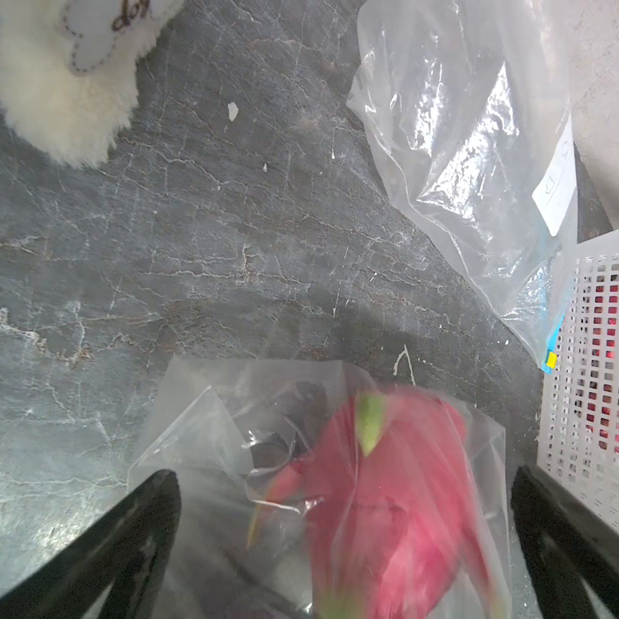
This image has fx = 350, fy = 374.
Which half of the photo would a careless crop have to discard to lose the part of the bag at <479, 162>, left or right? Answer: right
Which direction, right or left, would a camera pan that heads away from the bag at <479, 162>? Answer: left
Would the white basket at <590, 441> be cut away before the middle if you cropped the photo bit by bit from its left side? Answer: no
